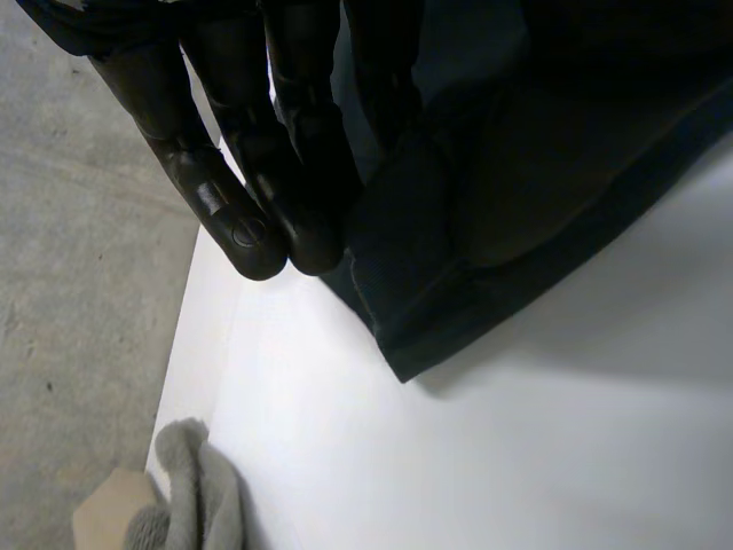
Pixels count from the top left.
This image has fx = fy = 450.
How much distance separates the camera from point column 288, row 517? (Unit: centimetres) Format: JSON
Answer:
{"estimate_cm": 22.5}
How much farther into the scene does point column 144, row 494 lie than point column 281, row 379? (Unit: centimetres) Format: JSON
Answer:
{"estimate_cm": 12.7}
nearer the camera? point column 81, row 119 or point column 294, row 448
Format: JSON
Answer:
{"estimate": "point column 294, row 448"}
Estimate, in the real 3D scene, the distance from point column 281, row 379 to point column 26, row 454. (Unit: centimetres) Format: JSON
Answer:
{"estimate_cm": 31.0}
